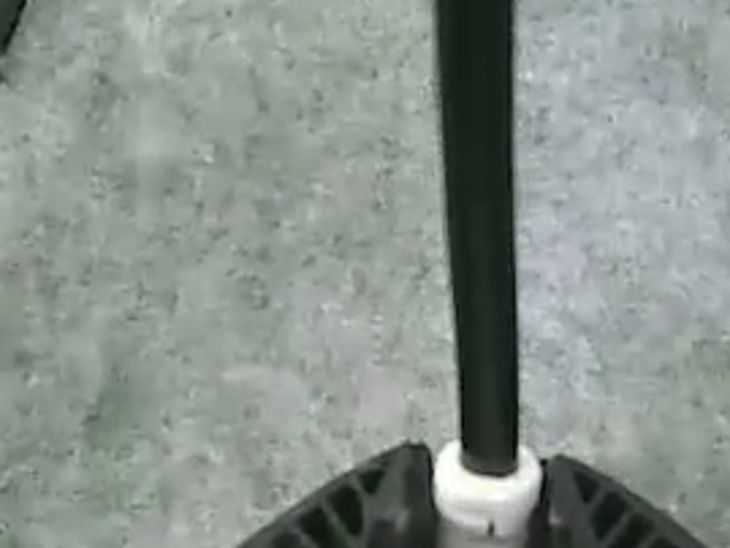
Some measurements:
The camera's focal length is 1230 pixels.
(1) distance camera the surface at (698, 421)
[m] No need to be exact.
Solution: around 0.17 meters
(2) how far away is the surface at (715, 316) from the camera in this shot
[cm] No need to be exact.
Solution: around 17 centimeters
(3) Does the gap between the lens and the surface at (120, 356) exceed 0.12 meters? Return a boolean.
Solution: true
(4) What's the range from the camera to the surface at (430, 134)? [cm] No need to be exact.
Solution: around 19 centimeters
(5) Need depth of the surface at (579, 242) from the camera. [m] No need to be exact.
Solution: around 0.18 meters
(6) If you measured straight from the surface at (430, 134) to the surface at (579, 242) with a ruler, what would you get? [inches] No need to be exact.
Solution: around 1 inch
